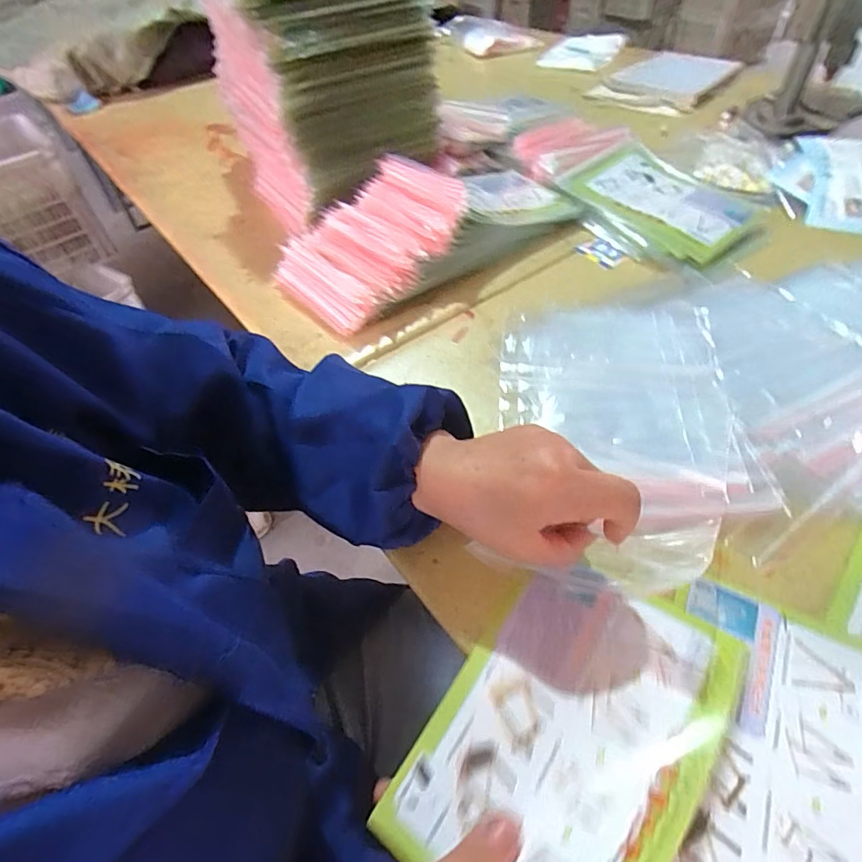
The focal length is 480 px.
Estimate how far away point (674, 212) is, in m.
0.635
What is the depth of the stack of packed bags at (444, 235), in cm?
60.4
